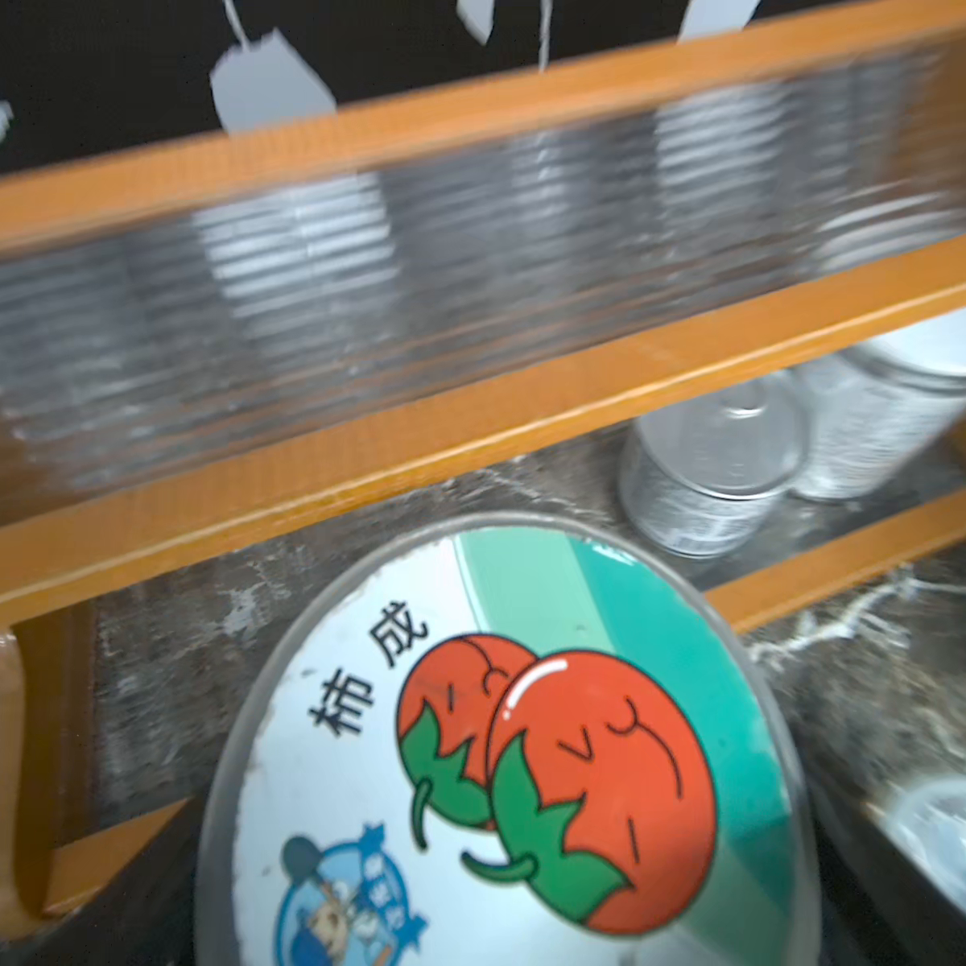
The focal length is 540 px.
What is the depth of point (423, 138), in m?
0.19
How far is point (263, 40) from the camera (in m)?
0.33
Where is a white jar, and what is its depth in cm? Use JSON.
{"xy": [884, 394], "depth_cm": 20.6}
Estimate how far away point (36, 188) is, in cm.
17.4
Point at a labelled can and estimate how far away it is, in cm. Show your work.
Location: (717, 451)
Opposite edges: (621, 503), (805, 446)
Size in the image = sqrt((805 - 621)**2 + (503 - 446)**2) = 193 px
Real size ~ 8.6 cm
Depth = focal length * real size / size in the image = 540 * 8.6 / 193 = 24.1 cm
